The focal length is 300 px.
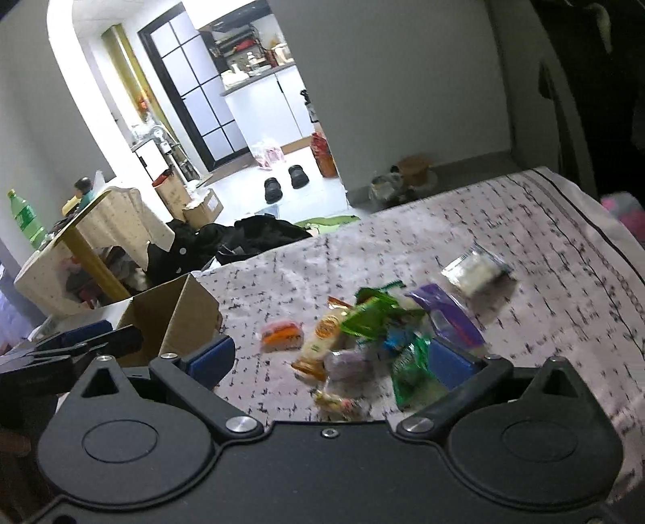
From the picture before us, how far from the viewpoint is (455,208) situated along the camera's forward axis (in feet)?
1.484

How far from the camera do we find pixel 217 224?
5.286ft

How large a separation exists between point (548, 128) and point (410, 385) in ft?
3.969

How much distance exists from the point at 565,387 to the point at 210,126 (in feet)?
11.151

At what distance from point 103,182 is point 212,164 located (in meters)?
2.513

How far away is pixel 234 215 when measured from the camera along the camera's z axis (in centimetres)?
196.4

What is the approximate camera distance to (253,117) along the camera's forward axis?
7.572ft

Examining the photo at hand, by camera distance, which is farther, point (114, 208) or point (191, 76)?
point (191, 76)

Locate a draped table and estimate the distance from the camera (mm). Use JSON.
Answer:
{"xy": [93, 238], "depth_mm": 1074}

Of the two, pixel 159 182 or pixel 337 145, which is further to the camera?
pixel 159 182

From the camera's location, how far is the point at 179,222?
4.892 ft

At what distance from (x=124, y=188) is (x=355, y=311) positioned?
88.7cm

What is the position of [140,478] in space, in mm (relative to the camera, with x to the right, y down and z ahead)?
(-33, 37, 34)

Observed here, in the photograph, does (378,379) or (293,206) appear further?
(293,206)

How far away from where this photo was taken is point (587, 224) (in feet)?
1.026

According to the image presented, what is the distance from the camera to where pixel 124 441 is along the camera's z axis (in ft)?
0.139

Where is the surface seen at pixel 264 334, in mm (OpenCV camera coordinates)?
(-91, 93, 395)

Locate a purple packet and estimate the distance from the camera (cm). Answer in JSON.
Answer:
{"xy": [452, 315], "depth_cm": 29.7}

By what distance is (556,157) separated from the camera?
0.908 m
